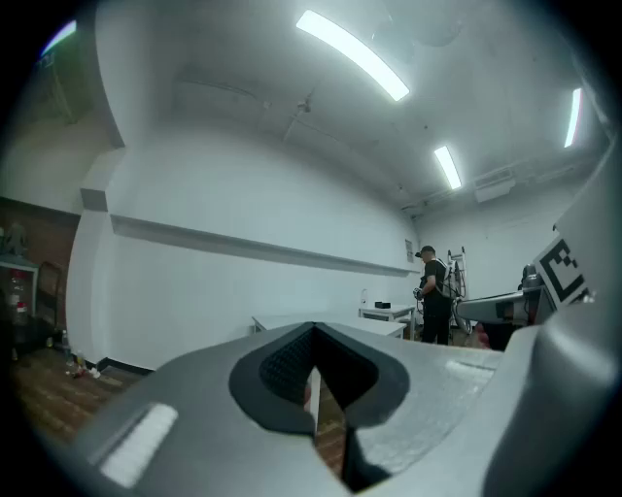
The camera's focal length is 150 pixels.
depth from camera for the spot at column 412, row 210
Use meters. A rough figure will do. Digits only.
3.0
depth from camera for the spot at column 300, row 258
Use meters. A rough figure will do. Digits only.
1.7
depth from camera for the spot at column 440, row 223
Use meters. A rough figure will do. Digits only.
2.7
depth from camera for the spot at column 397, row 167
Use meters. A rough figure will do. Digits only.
2.2
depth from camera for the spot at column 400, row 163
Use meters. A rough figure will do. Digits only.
2.1
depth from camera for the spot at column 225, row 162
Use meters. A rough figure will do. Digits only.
1.3
